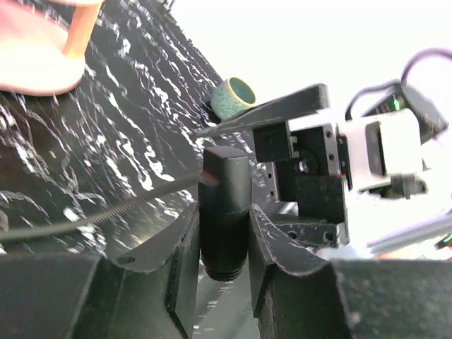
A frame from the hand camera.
<question>Find the true width of the smooth black cylindrical hose fitting at (224, 180). Round it.</question>
<answer>2 centimetres</answer>
<question>Work out how far the smooth black cylindrical hose fitting at (224, 180) is from the camera's viewpoint. Round it.</question>
<answer>12 centimetres</answer>
<question>Report the longest visible dimension of the smooth black cylindrical hose fitting at (224, 180). Round it.</question>
<answer>7 centimetres</answer>
